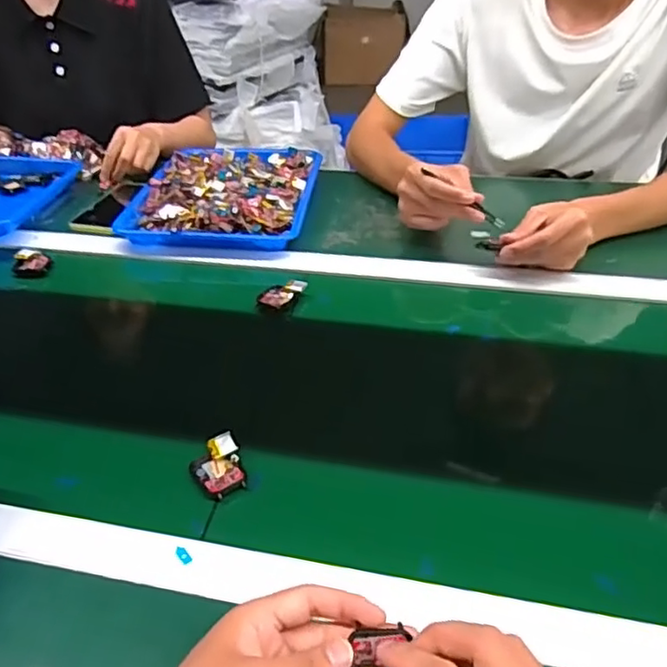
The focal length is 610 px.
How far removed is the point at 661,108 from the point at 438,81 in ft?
1.013

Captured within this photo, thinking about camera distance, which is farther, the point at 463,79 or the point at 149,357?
the point at 149,357

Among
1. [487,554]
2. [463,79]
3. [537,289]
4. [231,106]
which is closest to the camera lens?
[487,554]

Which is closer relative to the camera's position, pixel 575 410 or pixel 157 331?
pixel 575 410

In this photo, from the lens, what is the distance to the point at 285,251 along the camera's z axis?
779 mm

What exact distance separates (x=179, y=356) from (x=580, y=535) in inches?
37.51

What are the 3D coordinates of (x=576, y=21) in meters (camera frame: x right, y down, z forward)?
(0.311, -0.402, 0.848)

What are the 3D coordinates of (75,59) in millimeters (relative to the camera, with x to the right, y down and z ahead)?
(-449, -472, 1053)

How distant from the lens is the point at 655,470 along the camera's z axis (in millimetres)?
983

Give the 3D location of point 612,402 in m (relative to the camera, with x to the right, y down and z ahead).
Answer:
(0.455, 0.116, 1.029)

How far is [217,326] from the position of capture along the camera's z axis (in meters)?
1.294

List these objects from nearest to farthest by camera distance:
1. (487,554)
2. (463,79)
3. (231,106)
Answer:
(487,554)
(463,79)
(231,106)

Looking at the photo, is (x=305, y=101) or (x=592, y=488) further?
(x=305, y=101)

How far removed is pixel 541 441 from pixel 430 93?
2.047ft

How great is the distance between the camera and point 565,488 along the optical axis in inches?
42.99

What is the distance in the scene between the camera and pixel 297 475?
23.73 inches

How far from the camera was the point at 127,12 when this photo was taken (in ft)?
3.382

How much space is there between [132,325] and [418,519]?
2.879 ft

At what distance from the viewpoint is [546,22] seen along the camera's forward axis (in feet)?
2.851

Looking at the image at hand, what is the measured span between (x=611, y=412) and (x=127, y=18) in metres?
1.037

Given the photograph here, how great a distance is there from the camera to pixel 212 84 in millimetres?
1431

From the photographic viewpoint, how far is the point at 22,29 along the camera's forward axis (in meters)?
1.014

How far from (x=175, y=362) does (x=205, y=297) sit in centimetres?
60.6
